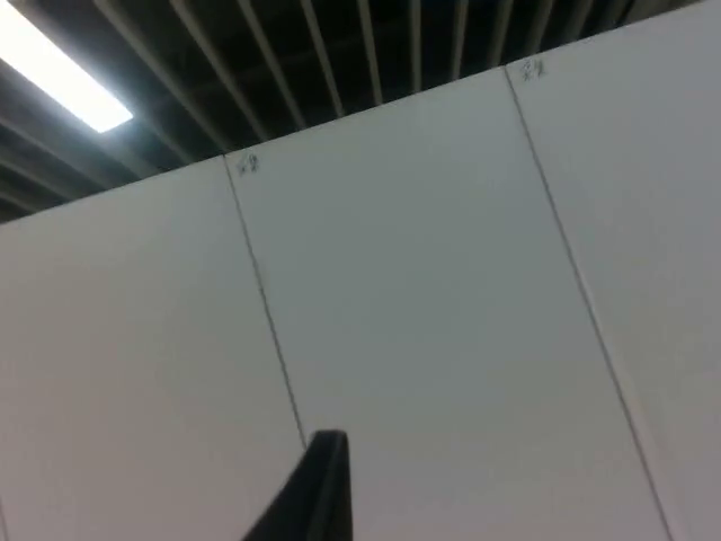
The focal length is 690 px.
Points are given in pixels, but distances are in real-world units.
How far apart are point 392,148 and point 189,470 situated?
50.3 cm

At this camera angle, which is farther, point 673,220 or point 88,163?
point 88,163

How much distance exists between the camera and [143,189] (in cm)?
97.8

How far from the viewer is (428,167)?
935 millimetres

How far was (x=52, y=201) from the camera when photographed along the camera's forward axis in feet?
10.694

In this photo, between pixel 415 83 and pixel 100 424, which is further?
pixel 415 83

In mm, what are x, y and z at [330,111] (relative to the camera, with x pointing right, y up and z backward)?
(-166, 834, -3358)

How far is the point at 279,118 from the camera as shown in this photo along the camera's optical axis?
330.3cm

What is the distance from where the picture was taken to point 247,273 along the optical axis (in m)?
0.938

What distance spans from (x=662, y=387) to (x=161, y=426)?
64.2 centimetres

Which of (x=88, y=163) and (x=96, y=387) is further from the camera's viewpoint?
(x=88, y=163)

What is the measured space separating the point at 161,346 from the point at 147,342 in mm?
22

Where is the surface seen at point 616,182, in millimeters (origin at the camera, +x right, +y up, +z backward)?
(331, 133, -916)

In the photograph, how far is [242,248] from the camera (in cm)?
94.5

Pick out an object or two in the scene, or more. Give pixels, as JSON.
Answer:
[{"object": "ceiling light", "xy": [56, 68]}]

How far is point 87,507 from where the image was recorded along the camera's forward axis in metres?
0.906

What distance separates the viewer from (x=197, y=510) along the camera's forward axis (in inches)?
34.93

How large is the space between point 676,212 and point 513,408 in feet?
1.091
